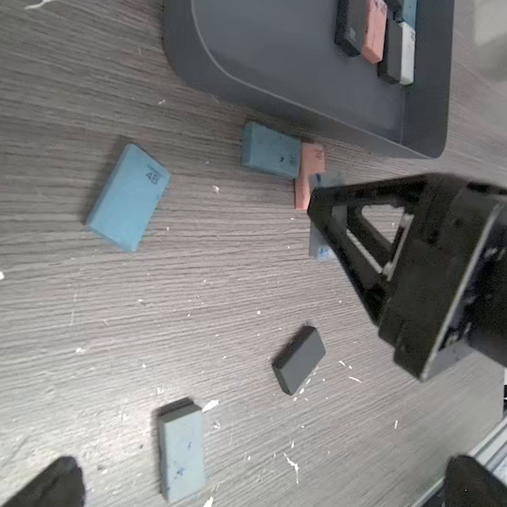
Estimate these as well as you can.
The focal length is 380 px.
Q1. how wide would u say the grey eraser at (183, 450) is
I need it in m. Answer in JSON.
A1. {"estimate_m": 0.025}

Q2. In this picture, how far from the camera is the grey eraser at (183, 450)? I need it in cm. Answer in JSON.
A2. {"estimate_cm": 21.4}

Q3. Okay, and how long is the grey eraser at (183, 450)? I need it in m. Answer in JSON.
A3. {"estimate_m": 0.049}

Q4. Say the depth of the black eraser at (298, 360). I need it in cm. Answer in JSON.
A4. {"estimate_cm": 27.5}

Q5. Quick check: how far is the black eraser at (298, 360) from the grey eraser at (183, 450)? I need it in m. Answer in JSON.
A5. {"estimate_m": 0.101}

